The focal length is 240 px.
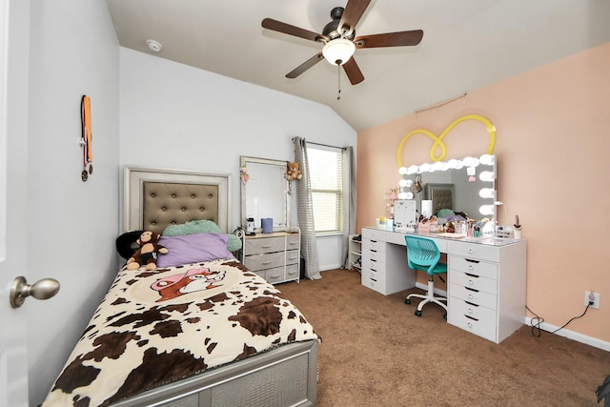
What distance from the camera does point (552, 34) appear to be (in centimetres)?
194

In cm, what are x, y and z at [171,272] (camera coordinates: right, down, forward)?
(-104, 53, 183)

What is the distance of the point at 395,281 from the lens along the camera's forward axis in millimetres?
2994

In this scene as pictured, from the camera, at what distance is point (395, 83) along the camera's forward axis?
2973mm

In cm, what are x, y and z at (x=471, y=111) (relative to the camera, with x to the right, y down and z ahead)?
(189, -104, 267)

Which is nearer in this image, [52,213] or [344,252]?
[52,213]

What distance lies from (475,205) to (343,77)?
2.20 metres

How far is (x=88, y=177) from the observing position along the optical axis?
1.52 m

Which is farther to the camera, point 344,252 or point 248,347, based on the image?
point 344,252

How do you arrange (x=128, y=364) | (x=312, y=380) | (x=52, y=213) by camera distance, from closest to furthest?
(x=128, y=364), (x=52, y=213), (x=312, y=380)

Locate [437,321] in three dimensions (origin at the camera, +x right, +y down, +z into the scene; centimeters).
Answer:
(130, 115, 230)

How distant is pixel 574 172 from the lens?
2.00 meters

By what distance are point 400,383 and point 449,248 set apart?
1.34 meters

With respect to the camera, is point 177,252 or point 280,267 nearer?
point 177,252

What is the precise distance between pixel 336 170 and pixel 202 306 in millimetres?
3201

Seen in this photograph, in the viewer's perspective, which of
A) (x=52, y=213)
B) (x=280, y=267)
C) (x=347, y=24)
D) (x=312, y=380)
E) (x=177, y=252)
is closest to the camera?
(x=52, y=213)

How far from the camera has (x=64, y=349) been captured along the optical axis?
120 cm

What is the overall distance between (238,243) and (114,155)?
150cm

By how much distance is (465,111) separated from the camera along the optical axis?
2.72 m

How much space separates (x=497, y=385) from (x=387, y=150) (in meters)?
2.96

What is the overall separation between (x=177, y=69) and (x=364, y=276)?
353 cm

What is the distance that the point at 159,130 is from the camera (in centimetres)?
269

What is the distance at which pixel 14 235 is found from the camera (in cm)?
54
